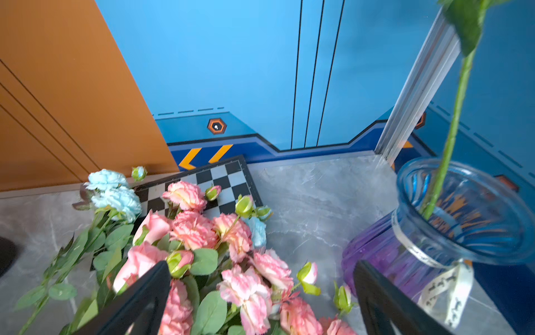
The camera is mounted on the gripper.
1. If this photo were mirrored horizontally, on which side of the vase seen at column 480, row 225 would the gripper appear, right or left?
Right
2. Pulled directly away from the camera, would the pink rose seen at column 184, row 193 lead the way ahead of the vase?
Yes
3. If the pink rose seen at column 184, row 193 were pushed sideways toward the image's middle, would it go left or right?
Right
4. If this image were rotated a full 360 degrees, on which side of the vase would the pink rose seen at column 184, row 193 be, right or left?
Left
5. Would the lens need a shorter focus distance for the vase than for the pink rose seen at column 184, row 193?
Yes
